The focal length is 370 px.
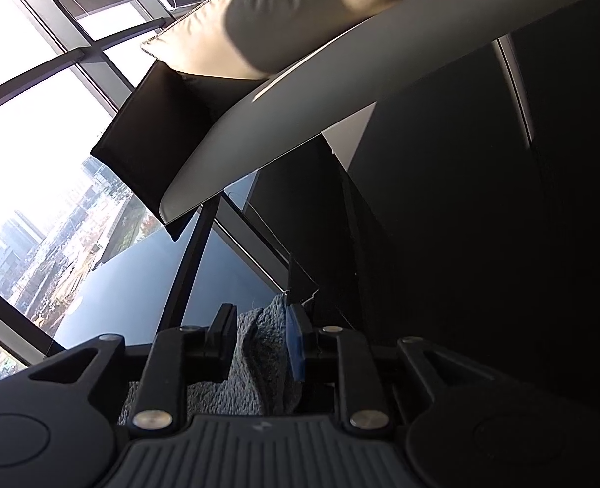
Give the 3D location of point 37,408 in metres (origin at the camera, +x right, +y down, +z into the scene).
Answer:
(-0.046, 0.031, 0.049)

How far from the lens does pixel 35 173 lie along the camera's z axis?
1302 mm

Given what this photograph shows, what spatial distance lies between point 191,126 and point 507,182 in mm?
1092

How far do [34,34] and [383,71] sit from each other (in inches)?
81.24

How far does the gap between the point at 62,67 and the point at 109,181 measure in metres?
0.749

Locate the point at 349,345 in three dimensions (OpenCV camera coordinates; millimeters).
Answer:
(13, 26, 91)

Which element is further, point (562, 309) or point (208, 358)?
point (562, 309)

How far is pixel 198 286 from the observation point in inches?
13.39

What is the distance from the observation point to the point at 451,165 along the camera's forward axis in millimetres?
247

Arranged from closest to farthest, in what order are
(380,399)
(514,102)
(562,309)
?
1. (380,399)
2. (562,309)
3. (514,102)

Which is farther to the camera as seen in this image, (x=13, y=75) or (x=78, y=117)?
(x=78, y=117)

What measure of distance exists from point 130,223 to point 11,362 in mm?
988

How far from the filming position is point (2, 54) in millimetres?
1212

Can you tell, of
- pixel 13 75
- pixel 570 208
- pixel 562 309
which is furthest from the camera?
pixel 13 75

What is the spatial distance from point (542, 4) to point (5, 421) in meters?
0.880

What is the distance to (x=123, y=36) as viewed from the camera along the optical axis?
2.162 metres

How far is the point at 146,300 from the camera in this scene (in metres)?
0.381

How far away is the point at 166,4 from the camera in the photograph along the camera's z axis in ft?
9.336

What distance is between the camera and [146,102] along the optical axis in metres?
0.958

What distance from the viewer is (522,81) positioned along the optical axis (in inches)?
10.07

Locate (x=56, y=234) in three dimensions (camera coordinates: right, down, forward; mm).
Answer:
(-1018, -32, 1307)

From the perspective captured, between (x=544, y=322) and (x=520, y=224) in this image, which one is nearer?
(x=544, y=322)

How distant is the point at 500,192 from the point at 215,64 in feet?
3.636
